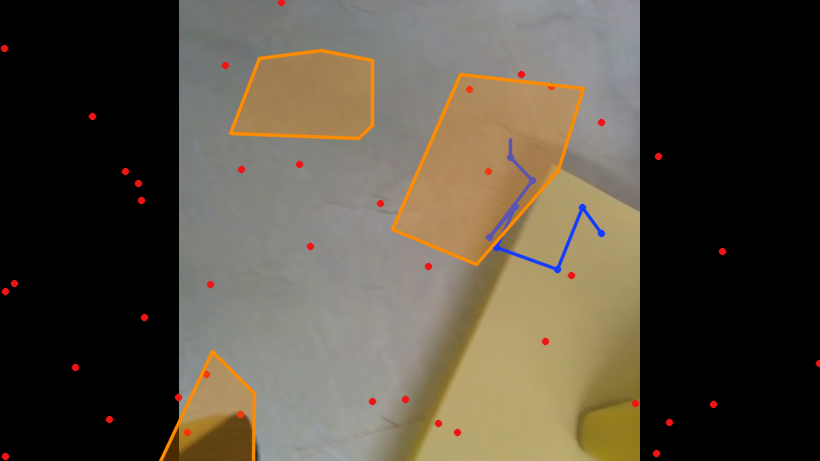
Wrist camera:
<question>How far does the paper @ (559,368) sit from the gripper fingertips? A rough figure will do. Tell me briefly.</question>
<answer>Around 4 inches to the paper @ (559,368).</answer>
